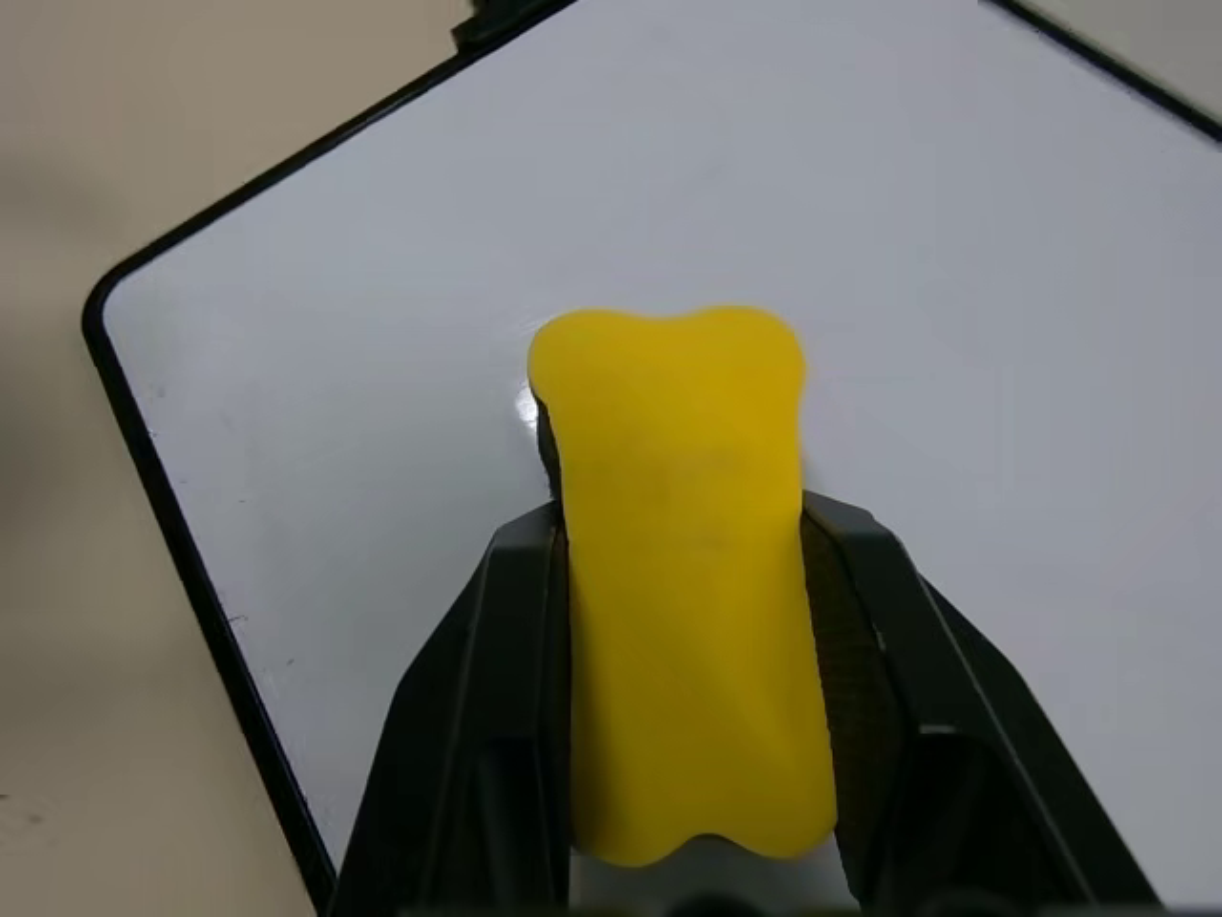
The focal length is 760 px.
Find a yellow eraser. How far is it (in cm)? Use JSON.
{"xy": [673, 411], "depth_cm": 9.4}
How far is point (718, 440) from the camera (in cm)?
9.3
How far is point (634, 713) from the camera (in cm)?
8.2
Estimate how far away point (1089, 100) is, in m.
0.14
